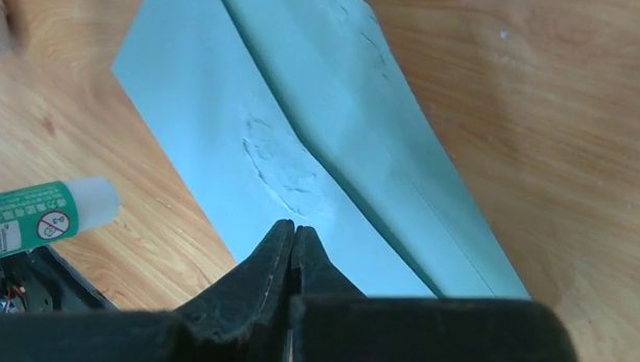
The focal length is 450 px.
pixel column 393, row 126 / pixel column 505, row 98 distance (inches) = 1.6
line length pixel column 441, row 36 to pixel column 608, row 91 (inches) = 2.0
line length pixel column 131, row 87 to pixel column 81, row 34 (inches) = 2.2
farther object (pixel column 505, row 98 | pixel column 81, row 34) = pixel column 81, row 34
